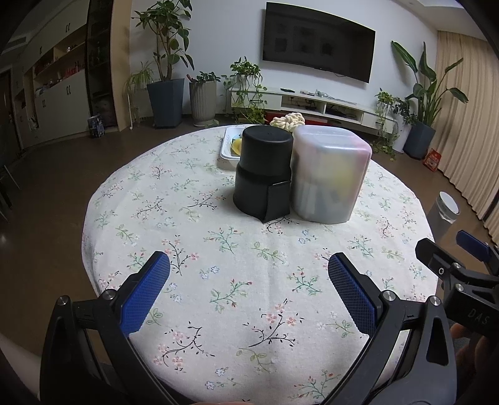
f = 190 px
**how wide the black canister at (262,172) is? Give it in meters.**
0.075 m.

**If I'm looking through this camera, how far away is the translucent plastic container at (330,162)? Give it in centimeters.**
21.7 cm.

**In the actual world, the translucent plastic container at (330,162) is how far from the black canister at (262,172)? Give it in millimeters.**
86 mm.

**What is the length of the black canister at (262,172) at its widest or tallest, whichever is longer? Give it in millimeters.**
134 mm.

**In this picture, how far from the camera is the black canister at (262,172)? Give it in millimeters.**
242 mm.

